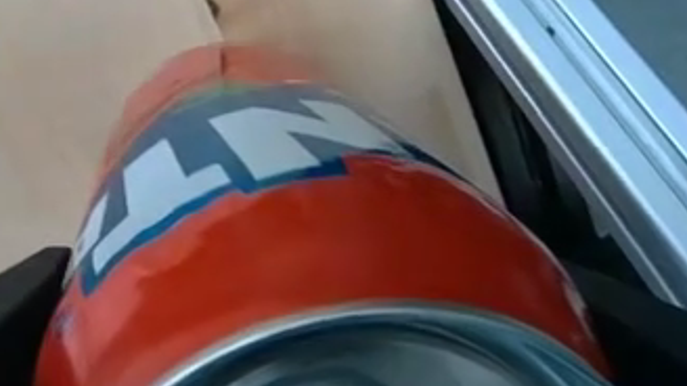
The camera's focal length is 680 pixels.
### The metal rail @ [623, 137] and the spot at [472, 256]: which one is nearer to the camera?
the spot at [472, 256]

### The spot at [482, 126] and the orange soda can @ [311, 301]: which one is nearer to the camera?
the orange soda can @ [311, 301]

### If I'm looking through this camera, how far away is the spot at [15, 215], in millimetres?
170 millimetres

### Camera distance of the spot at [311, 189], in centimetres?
6.6 centimetres

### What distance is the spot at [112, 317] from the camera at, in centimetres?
6.1 centimetres

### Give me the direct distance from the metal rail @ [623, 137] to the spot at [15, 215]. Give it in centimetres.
14.6 centimetres

